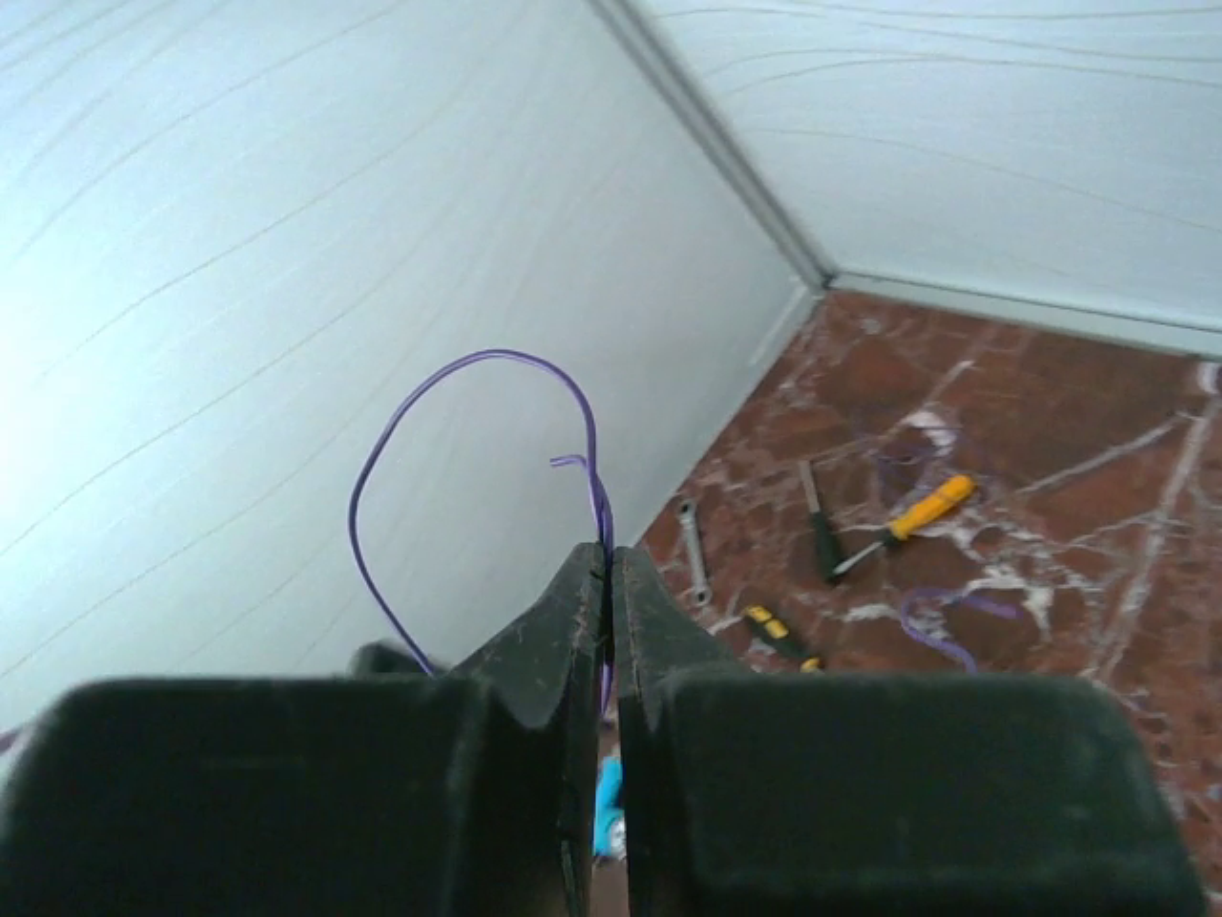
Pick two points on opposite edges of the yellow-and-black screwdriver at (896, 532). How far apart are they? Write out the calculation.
Physical size ≈ 13.7 cm
Opposite edges: (837, 576), (971, 479)
Size in pixels = √((971 - 837)² + (576 - 479)²) = 165 px
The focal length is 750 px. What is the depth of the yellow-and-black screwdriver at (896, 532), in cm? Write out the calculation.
Depth = focal length · physical size / size in pixels = 750 · 13.7 / 165 = 62.3 cm
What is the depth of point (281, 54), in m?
0.604
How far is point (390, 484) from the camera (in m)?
0.762
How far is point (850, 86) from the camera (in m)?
0.593
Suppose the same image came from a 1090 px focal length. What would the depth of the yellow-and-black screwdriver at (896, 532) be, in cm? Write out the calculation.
Depth = focal length · physical size / size in pixels = 1090 · 13.7 / 165 = 90.5 cm
